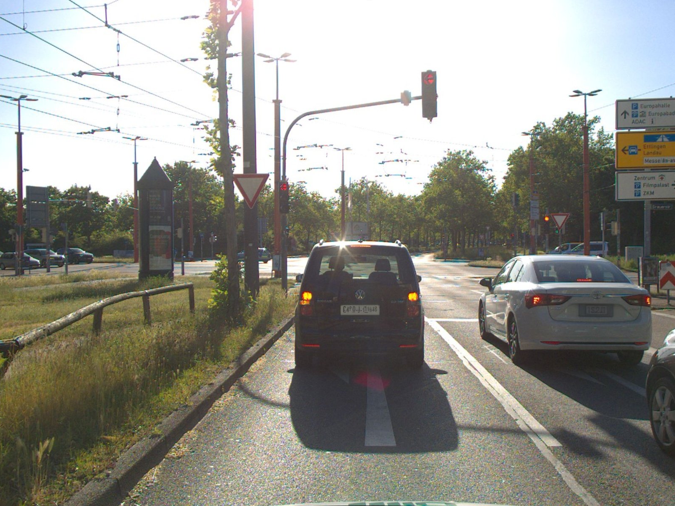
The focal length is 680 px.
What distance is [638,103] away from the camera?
22.4 meters

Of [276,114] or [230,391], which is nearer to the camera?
[230,391]

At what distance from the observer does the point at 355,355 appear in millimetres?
8881

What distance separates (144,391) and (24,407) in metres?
1.48

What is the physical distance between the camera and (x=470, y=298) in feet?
73.5

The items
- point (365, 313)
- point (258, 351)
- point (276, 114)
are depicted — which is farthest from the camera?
point (276, 114)

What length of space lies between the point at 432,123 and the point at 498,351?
344 inches

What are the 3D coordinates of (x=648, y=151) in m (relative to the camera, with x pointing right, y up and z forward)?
(10.42, 3.26, 22.39)

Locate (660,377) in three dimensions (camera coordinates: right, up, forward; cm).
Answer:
(266, -98, 551)

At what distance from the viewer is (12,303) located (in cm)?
1948

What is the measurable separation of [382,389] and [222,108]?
7.25 meters

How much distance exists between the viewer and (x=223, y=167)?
510 inches

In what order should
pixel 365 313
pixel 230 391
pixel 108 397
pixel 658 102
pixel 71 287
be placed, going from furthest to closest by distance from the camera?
pixel 71 287 → pixel 658 102 → pixel 365 313 → pixel 230 391 → pixel 108 397

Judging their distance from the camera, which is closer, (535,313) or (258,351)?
(535,313)

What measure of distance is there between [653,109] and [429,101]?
9670 mm

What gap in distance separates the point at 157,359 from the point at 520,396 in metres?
3.92

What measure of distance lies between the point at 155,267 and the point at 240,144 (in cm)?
1884

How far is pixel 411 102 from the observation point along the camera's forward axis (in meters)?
17.4

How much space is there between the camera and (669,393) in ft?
17.5

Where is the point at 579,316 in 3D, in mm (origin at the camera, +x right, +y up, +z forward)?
(3091, -771, 8586)

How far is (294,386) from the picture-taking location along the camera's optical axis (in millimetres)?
7883

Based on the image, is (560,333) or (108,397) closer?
(108,397)

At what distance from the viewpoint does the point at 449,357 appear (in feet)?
32.4
